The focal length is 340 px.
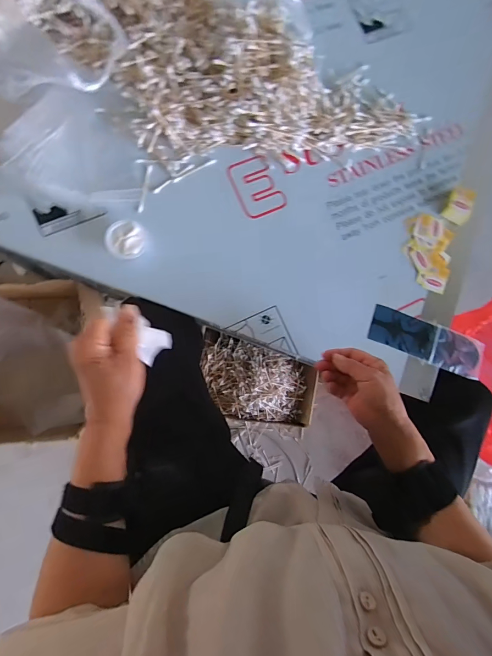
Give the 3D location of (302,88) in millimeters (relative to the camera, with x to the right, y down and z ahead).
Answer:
(83, -345, 512)

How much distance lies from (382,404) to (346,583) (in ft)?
0.72

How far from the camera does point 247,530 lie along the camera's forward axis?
0.29m

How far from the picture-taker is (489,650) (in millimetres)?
195

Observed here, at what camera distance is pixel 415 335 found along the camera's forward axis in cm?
53.7

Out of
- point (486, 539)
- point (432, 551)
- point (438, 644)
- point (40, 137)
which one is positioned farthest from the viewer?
point (40, 137)

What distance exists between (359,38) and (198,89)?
0.32m

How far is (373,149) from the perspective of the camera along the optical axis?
1.866ft

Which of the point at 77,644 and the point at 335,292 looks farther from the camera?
the point at 335,292

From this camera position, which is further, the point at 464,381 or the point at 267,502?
the point at 464,381

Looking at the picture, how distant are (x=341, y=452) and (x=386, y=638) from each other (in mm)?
802

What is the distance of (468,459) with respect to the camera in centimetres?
47.5

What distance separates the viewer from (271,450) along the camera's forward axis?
0.92 m

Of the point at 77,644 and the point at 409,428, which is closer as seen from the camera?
the point at 77,644

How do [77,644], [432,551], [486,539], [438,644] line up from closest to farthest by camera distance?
[438,644], [77,644], [432,551], [486,539]

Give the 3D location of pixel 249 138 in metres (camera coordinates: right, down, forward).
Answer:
(0.007, -0.287, 0.537)

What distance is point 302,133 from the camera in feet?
1.75

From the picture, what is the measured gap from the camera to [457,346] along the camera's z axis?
537 millimetres

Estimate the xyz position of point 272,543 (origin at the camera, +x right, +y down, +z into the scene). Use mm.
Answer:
(22, 176, 268)

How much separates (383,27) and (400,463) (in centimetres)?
72.0

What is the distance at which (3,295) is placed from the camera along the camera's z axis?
791 millimetres

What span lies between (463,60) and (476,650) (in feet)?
3.50

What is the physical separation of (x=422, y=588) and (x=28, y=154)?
0.66 metres
